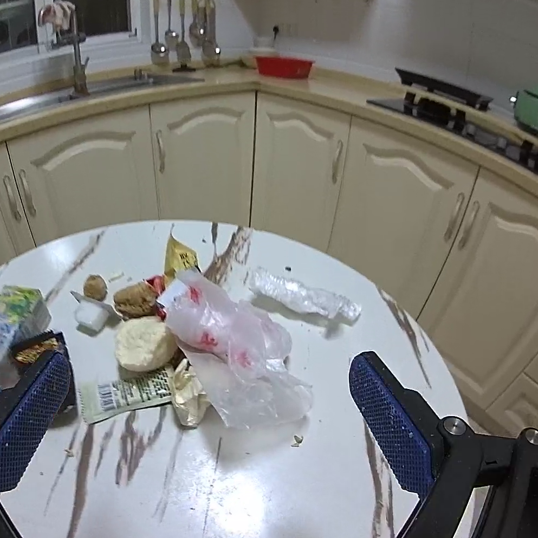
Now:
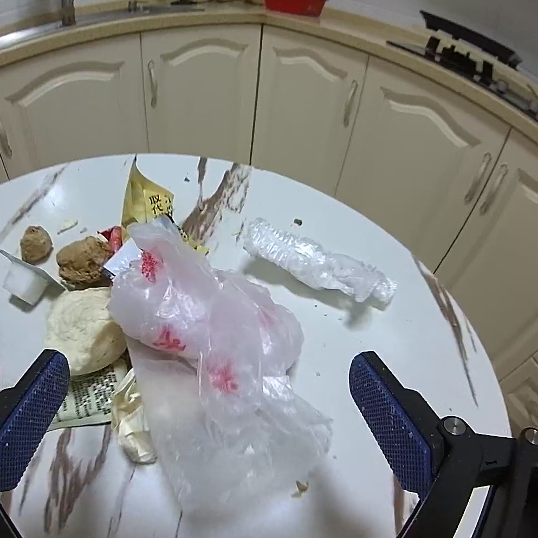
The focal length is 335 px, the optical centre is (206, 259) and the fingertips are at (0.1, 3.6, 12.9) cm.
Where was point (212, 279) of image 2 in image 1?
[231, 304]
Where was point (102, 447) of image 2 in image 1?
[158, 421]
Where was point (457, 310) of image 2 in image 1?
[412, 323]
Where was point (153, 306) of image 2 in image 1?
[197, 319]
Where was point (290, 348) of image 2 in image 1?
[282, 346]
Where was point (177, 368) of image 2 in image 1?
[212, 358]
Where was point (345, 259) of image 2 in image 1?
[321, 291]
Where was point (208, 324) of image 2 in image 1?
[232, 328]
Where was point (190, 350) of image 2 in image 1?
[221, 345]
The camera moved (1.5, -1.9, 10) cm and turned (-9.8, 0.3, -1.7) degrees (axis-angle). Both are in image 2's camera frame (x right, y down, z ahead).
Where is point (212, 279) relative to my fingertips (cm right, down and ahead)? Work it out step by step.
In image 1: (231, 304)
Lens distortion: small
With the camera's turn undone = (231, 304) rotated by (9.8, -0.3, 1.7) degrees = (229, 247)
Disparity in y = 247 - 279 = -32 px
Pixels from centre = 247 - 259 = -12 px
Depth = (focal length * move down - pixels from centre * move ahead) / disparity = (335 * (-1.9) - (-12) * 10) / (-32) = (-636.5 - (-120)) / (-32) = -516.5 / (-32) = 16.1 cm
Right of the camera = (x - centre x) * depth / focal length = (212 - 206) * 16.1 / 335 = 0.3 cm
Down from the camera = (y - centre y) * depth / focal length = (279 - 259) * 16.1 / 335 = 1.0 cm
Offset = (right, down, depth) - fingertips = (0.3, 1.0, 16.1) - (0.1, 3.6, 12.9) = (0.2, -2.6, 3.2) cm
Is that point where the fingertips would close? no
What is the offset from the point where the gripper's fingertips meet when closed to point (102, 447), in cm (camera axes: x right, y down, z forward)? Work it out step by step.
In image 1: (158, 421)
Lens distortion: too large to triangulate
Depth ~ 15.3 cm
Right of the camera ~ -5.6 cm
Down from the camera ~ 10.1 cm
Offset = (right, down, depth) - fingertips = (-5.6, 10.1, 15.3) - (0.1, 3.6, 12.9) = (-5.7, 6.5, 2.4) cm
Is that point where the fingertips would close? no
